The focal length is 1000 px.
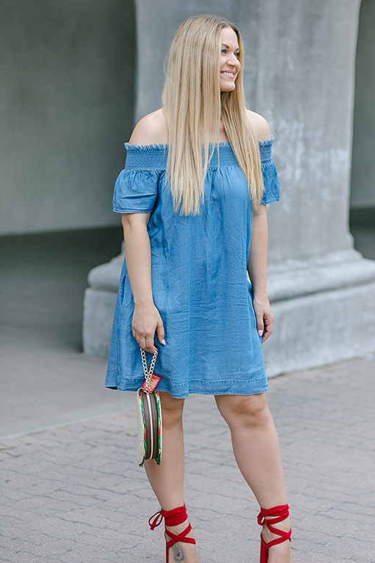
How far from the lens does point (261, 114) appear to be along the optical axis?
6.36 meters

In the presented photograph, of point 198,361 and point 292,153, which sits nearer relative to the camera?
point 198,361

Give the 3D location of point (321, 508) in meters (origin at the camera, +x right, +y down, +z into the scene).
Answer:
(0.57, 0.97, 4.25)

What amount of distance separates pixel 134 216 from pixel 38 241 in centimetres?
996

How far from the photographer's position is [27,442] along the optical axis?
5.06m

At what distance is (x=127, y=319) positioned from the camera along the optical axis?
338cm

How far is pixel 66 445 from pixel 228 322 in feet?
6.43

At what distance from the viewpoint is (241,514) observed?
4.15m

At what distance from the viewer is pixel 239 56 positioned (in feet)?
11.1

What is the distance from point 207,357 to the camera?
3.36m

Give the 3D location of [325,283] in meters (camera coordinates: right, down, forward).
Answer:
(0.95, 0.01, 6.85)

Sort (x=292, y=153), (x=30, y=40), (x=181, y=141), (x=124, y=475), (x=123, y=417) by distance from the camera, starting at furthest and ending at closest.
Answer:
(x=30, y=40), (x=292, y=153), (x=123, y=417), (x=124, y=475), (x=181, y=141)

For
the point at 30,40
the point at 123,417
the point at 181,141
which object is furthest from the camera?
the point at 30,40

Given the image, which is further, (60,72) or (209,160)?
(60,72)

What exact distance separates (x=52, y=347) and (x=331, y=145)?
2.45 m

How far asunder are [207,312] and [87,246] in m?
9.43

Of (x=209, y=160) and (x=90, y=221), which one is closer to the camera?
(x=209, y=160)

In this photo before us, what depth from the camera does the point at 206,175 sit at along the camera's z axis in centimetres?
330

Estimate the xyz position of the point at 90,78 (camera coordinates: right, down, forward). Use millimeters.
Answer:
(-1400, -2923, 14373)

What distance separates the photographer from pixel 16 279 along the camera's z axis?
10060mm

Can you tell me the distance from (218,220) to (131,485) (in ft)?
5.32

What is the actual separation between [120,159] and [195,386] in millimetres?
11891

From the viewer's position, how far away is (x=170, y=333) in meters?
3.30
